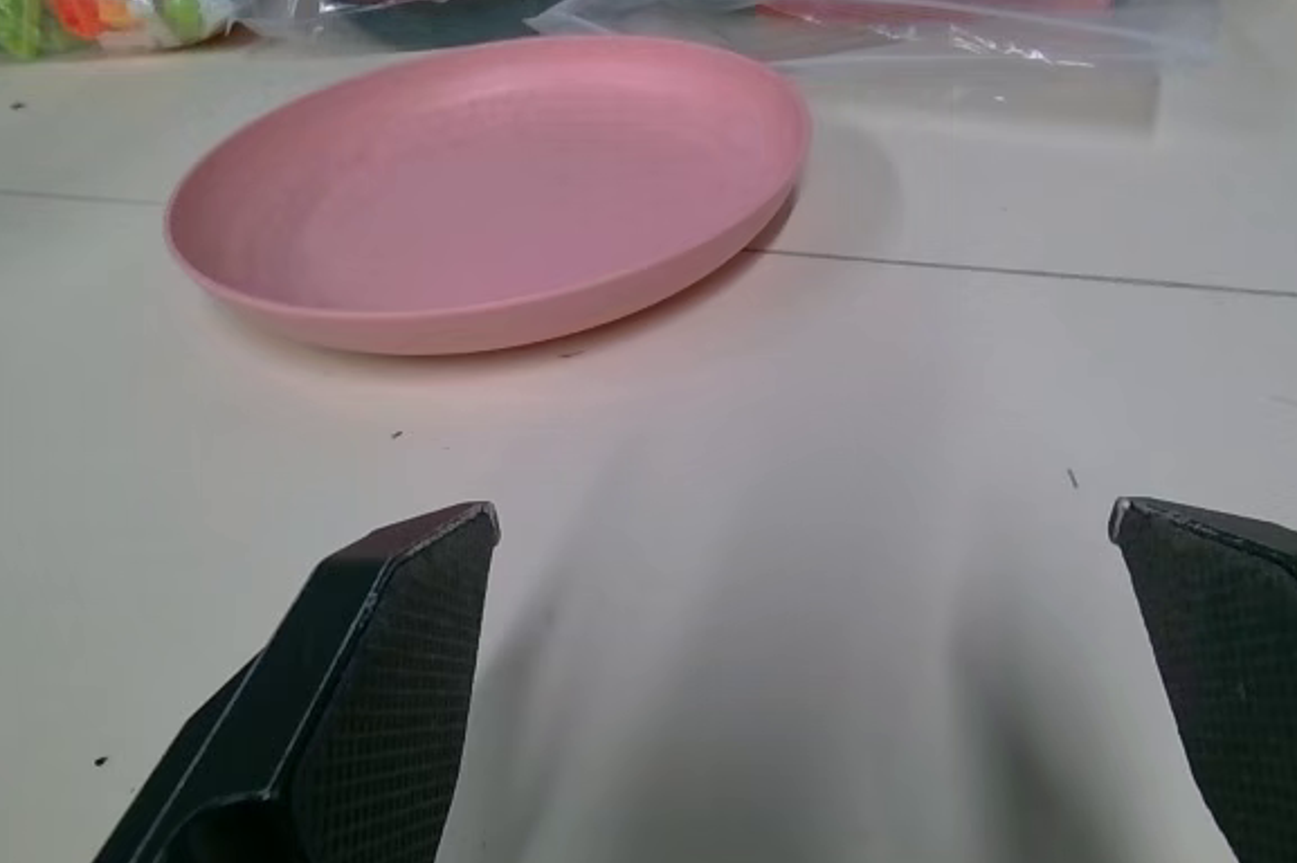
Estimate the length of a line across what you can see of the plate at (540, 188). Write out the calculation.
Actual size ≈ 18.5 cm
Edge pixels: (170, 247), (806, 147)
Size in the image = √((806 - 170)² + (247 - 147)²) = 644 px
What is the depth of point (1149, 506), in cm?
9.9
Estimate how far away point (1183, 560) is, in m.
0.090
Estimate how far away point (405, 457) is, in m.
0.213
